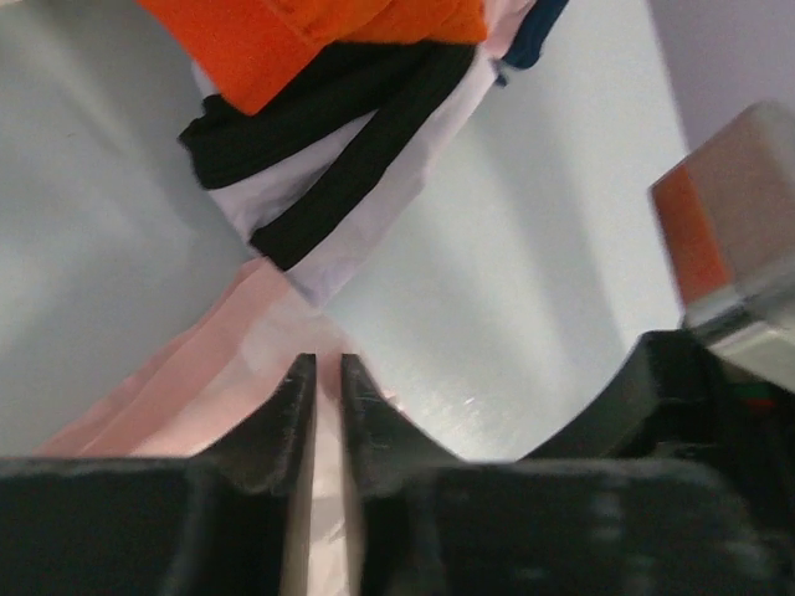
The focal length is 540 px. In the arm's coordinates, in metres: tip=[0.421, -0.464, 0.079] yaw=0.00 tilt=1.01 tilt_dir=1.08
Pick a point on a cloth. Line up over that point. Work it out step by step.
Cloth: at (251, 40)
Where the gripper would land: (228, 346)
Offset right in the picture ≈ -0.016 m, ignoring height (the point only appears right of the landing spot because of the viewpoint)
Offset up in the picture ≈ 0.091 m
Picture right, in the arm's axes = (cos(yaw), sin(yaw)) = (cos(0.00), sin(0.00)) = (1.000, 0.000)
Picture up, in the arm's axes = (-sin(yaw), cos(yaw)) = (0.000, 1.000)
Move = offset right * picture right + offset up * picture up = -0.016 * (1.000, 0.000) + 0.091 * (0.000, 1.000) = (-0.016, 0.091) m
New position = tip + move = (0.421, -0.464) + (-0.016, 0.091) = (0.405, -0.373) m
Distance to move = sqrt((-0.016)^2 + 0.091^2) = 0.092 m
Lined up already (within 0.02 m)? 0.092 >= 0.02, so no
